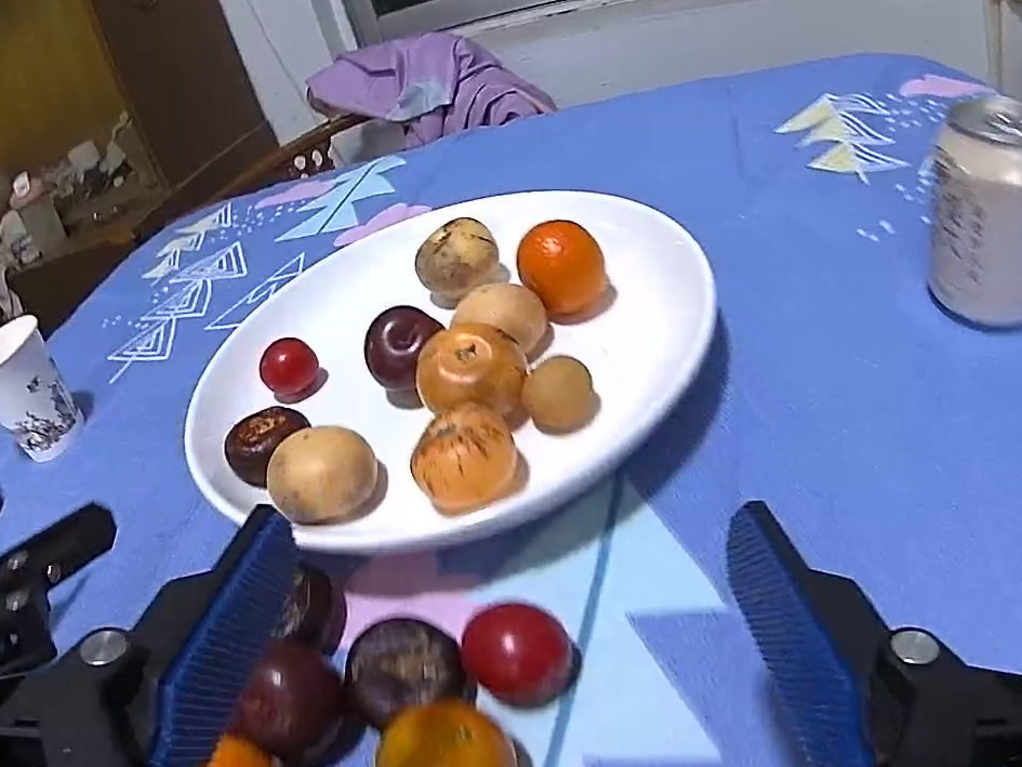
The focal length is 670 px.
Of the drink can and the white oval plate, which sits deeper in the scene?
Answer: the white oval plate
I'm about to grab the large orange @ <560, 260>. How wide is it?
Answer: 4.5 cm
Please tell me the depth of the paper cup as seen from the camera.
Answer: 34.1 cm
